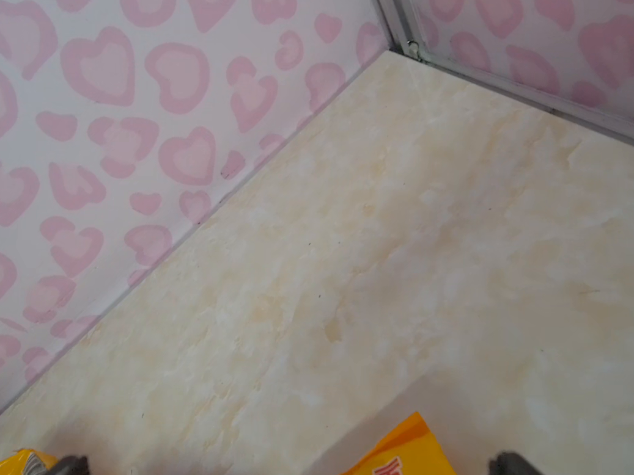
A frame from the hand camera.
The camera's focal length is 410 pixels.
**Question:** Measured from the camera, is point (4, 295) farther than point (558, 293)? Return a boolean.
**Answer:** true

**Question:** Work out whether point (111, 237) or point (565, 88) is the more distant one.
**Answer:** point (111, 237)

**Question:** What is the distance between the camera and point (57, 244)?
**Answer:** 47.6 cm

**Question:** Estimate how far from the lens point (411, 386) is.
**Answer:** 28.3 cm

